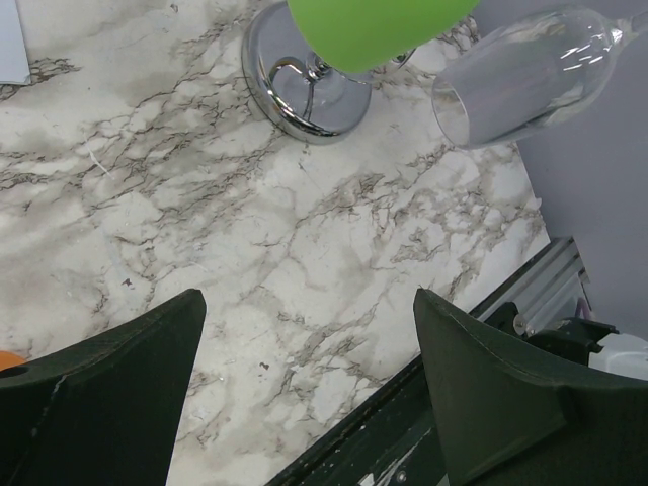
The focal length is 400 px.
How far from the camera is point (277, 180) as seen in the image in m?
0.387

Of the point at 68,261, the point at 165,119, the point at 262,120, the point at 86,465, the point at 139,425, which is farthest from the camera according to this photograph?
the point at 262,120

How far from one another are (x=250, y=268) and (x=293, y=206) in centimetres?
7.7

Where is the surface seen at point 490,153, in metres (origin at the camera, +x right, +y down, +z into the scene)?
(0.242, -0.140, 0.585)

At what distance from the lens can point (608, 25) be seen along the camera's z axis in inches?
8.07

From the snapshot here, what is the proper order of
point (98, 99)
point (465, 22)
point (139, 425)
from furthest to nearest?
1. point (465, 22)
2. point (98, 99)
3. point (139, 425)

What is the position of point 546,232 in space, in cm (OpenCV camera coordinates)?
(35.8, -2.6, 64.5)

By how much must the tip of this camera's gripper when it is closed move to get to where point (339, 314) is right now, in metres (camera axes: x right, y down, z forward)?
(0.019, 0.050, 0.260)

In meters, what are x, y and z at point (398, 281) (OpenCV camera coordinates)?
(0.082, 0.039, 0.459)

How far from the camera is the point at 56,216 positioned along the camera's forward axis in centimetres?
28.5

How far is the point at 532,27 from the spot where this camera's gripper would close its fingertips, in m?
0.197

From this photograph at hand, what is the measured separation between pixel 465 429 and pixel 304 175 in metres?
0.335

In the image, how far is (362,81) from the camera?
1.427 ft

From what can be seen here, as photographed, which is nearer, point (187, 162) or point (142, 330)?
point (142, 330)

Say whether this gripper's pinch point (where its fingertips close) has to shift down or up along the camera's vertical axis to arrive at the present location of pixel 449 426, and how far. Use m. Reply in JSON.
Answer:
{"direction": "down", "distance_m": 0.031}

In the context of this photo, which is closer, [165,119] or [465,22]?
[165,119]

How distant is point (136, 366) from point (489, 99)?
233 millimetres

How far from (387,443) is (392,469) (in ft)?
0.089

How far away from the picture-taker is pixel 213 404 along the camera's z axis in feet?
1.085

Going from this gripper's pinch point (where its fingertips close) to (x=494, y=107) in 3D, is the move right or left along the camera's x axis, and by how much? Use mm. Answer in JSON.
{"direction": "right", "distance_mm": 108}

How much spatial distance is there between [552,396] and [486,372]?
0.025 metres

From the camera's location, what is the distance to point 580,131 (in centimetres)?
59.1

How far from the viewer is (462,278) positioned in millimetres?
520

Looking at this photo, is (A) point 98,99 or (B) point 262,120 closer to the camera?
(A) point 98,99

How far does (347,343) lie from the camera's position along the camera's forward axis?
41.1 centimetres

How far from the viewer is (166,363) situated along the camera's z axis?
0.371ft

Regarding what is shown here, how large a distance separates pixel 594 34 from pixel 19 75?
366 millimetres
